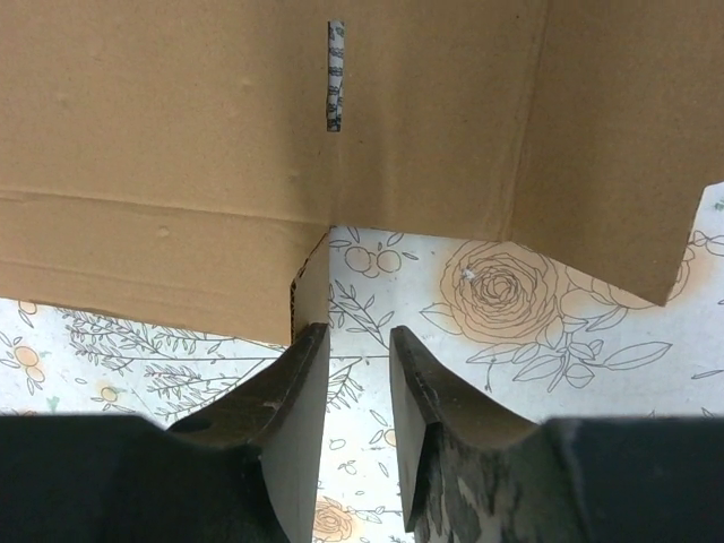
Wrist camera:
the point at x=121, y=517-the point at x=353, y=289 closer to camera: point at x=121, y=517
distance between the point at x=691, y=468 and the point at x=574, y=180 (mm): 113
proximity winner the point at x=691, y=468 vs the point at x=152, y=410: point at x=691, y=468
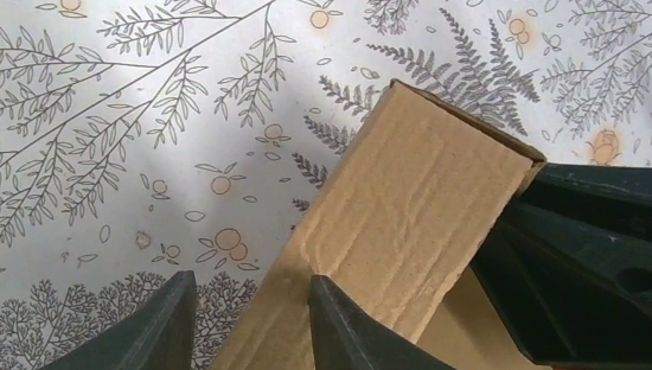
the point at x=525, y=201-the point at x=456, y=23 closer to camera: point at x=525, y=201
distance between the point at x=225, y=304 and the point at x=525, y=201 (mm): 128
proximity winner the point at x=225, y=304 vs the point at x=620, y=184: point at x=620, y=184
